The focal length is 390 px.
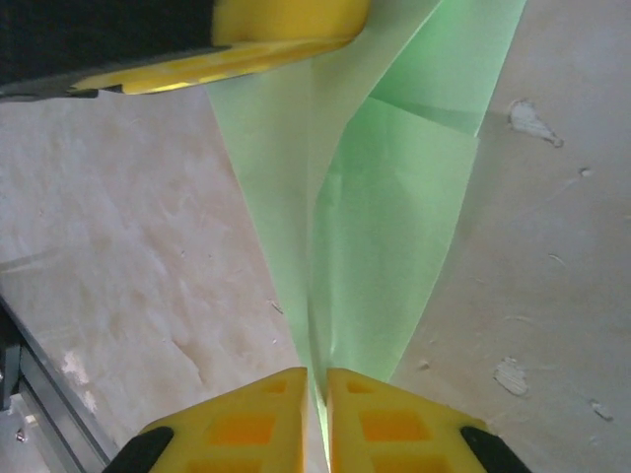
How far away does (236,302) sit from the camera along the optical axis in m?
0.136

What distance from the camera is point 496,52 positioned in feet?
0.265

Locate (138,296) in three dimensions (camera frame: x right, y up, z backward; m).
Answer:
(-0.081, -0.025, -0.176)

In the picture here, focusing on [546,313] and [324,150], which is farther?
[324,150]

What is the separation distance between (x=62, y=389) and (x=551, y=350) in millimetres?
272

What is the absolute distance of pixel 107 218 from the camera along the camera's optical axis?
18.7 centimetres

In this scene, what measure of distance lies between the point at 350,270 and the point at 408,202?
2.4 cm

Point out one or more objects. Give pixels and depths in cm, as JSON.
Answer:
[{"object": "paper", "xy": [394, 217], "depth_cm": 9.7}]

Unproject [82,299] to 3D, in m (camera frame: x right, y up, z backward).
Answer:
(-0.128, -0.032, -0.211)

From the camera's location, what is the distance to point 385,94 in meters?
0.094

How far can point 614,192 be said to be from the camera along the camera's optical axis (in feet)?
0.234

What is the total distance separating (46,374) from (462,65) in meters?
0.300

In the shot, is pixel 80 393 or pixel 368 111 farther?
pixel 80 393

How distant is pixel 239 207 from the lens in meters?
0.132

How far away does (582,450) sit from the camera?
0.078 metres

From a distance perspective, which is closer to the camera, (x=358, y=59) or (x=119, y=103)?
(x=358, y=59)

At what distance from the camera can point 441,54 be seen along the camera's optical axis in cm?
8.6

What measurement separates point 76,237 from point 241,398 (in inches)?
7.18
